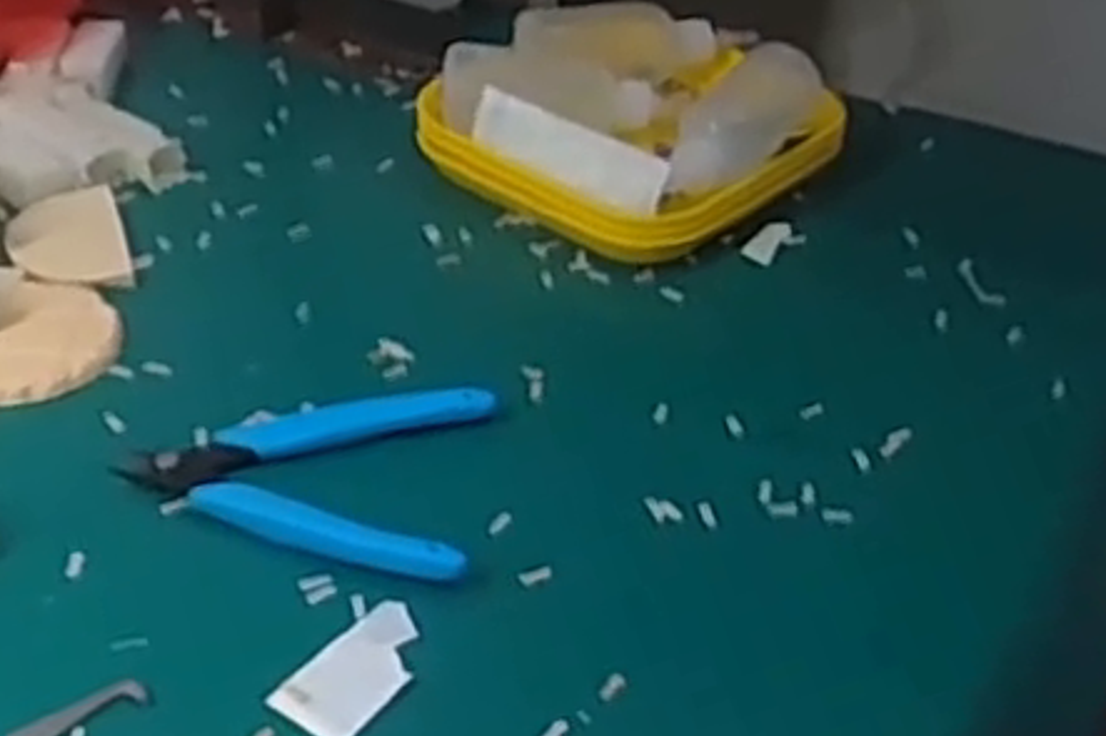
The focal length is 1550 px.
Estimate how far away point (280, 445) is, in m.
0.497
